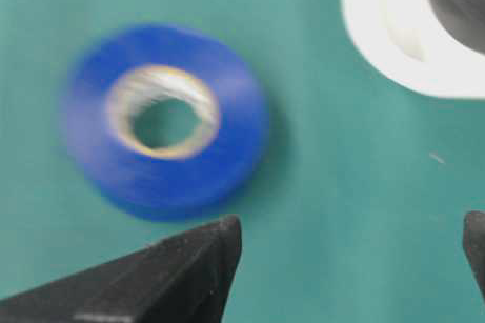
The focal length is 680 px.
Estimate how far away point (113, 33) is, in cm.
28.2
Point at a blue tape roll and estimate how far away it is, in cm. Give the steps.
Pixel: (155, 186)
Edge pixels: (108, 40), (223, 198)
Apparent size = sqrt((223 - 108)^2 + (198 - 40)^2) = 195 px
True size ≈ 7.6 cm
Depth = focal length * true size / apparent size = 680 * 7.6 / 195 = 26.5 cm
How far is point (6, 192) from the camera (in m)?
0.256
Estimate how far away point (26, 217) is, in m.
0.254
